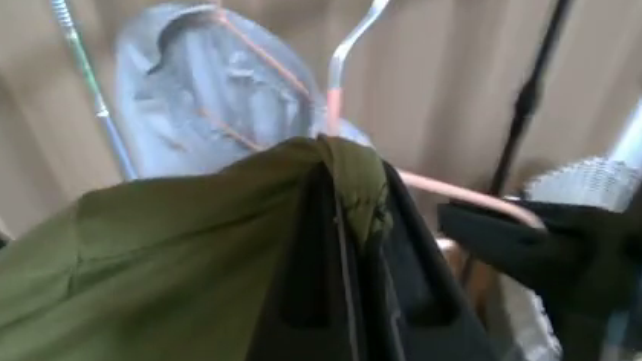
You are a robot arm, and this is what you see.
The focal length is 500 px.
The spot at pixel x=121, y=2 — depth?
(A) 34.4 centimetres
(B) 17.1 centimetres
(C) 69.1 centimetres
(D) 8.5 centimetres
(C)
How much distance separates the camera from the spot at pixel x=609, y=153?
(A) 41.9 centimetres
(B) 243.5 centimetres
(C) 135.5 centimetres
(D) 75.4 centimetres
(C)
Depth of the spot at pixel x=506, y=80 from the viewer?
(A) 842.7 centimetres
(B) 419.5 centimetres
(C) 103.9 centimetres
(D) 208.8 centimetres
(C)
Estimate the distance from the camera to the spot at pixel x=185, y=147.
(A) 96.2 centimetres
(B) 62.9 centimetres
(B)
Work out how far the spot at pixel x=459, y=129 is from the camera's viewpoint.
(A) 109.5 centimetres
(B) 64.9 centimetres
(A)
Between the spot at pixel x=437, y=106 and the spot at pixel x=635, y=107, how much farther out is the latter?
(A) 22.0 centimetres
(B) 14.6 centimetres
(A)
